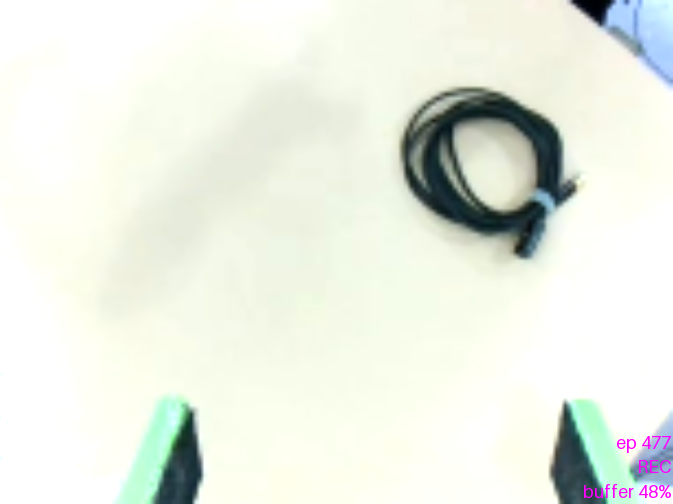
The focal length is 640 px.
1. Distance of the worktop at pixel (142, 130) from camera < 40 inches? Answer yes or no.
yes
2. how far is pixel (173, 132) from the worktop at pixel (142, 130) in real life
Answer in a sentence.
Pixel (173, 132) lies at a distance from the worktop at pixel (142, 130) of about 1 inch.
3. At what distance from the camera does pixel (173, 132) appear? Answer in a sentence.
In this image, the depth of pixel (173, 132) is roughly 20 inches.
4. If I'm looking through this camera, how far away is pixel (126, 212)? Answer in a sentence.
Pixel (126, 212) is at a depth of 20 inches.
